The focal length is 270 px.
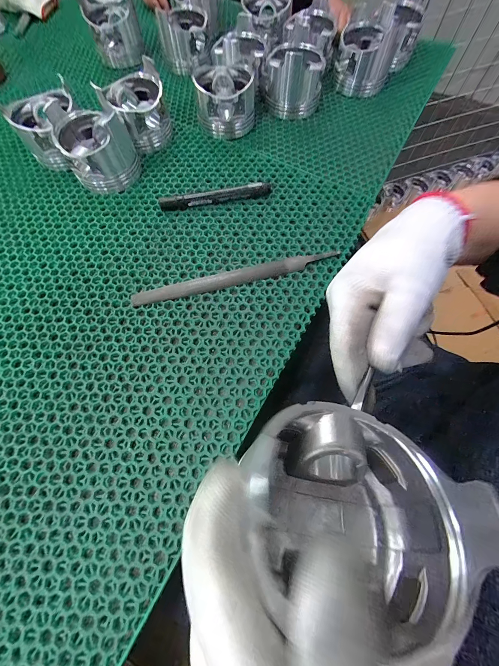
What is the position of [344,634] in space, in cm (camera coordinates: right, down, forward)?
(2.4, 7.7, 6.9)

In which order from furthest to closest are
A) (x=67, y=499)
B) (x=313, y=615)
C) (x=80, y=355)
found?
(x=80, y=355) → (x=67, y=499) → (x=313, y=615)

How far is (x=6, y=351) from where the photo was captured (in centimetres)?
28.4

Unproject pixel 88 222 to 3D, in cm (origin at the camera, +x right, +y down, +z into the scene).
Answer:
(-20.9, -14.4, 34.8)

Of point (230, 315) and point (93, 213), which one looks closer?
point (230, 315)

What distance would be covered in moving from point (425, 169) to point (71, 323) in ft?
3.808

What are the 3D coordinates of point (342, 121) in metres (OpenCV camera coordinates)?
(0.147, -0.333, 0.422)

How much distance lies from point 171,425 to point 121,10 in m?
0.685

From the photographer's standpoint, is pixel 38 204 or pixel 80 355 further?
pixel 38 204

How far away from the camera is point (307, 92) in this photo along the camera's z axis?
1.286ft

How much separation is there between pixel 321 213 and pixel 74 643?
0.467m

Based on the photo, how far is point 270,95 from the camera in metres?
0.401

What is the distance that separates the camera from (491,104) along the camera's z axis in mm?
819

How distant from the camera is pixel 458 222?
185mm

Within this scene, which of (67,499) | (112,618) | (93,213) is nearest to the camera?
(112,618)

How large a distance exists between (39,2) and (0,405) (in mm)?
788

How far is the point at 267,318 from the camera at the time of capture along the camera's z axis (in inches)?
11.58

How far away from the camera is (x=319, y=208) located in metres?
0.346

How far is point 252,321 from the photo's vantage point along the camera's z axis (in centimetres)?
29.3

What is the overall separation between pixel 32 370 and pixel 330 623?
1.055 feet

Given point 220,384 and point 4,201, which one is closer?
point 220,384

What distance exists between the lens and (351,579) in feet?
0.262

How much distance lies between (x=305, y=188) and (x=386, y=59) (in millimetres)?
291
